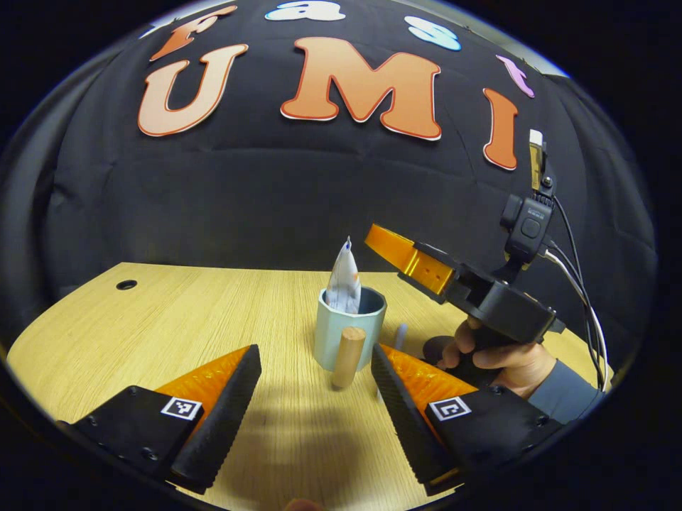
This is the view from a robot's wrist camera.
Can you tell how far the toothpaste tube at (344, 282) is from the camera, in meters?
0.233
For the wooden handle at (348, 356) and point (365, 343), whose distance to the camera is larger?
point (365, 343)
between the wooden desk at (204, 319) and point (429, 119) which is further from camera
point (429, 119)
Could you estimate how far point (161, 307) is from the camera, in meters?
0.307
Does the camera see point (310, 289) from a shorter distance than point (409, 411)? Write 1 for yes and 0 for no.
0
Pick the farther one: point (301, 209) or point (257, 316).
point (301, 209)
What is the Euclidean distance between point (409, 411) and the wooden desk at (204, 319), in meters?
0.349
